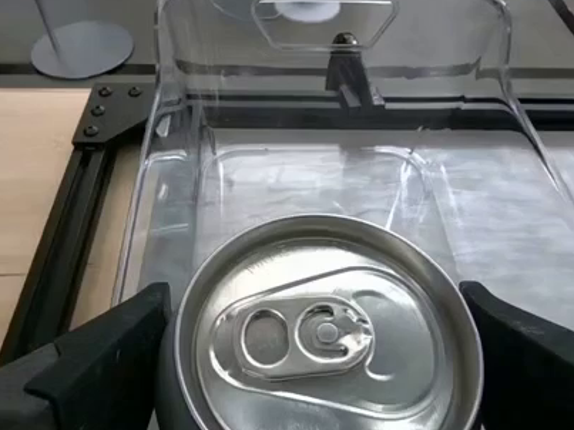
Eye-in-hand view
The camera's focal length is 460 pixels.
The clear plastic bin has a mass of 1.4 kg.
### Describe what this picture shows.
A black gripper holds an unopened metal drink can, seen from above, in front of a clear plastic bin on a work surface with a black metal rail and light wood at the left.

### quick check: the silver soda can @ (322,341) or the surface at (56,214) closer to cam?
silver soda can @ (322,341)

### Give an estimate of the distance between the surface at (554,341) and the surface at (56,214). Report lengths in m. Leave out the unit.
0.265

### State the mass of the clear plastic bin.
1.4 kg

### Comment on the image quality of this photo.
The picture is a little soft, with bright reflections on the clear plastic and the metal.

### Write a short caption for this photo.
Gripper holding a drink can

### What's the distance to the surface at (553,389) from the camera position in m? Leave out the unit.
0.072

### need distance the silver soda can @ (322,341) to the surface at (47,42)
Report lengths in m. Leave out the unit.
2.339

